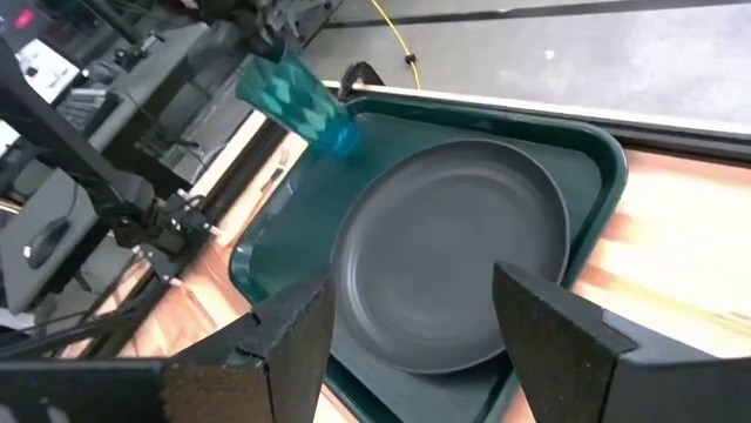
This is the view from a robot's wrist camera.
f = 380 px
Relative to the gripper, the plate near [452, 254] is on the right.
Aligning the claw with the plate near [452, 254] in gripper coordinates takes 6.0 cm to the right and 12.4 cm down.
